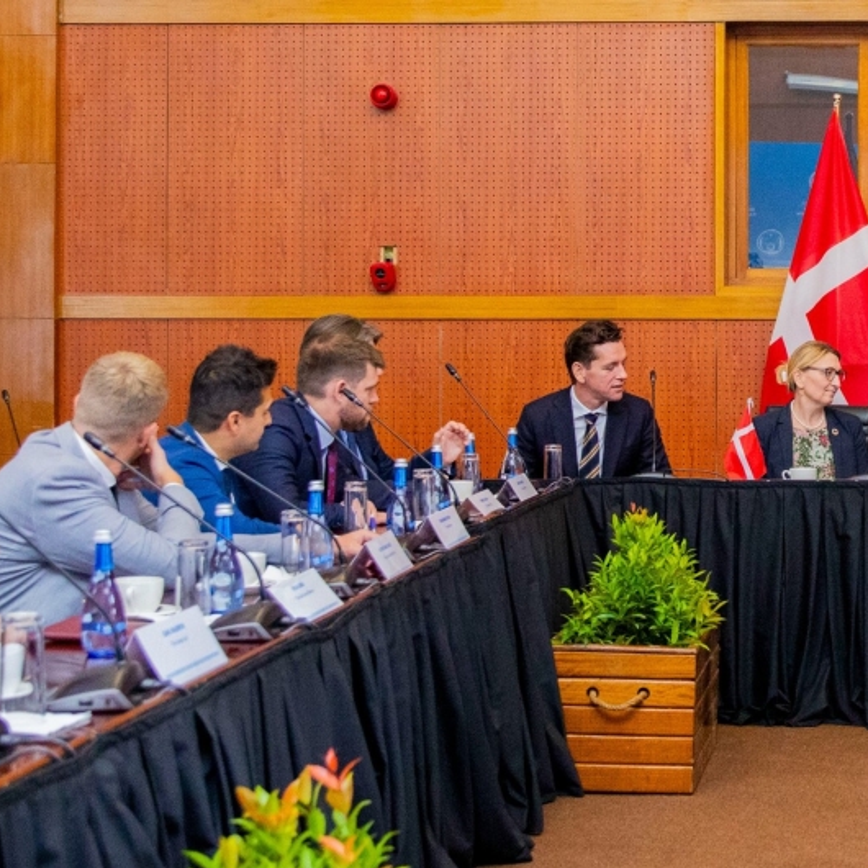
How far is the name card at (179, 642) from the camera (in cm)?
231.6
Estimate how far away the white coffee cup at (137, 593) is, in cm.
307.2
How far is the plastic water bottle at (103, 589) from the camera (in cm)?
268.2
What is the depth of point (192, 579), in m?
3.15
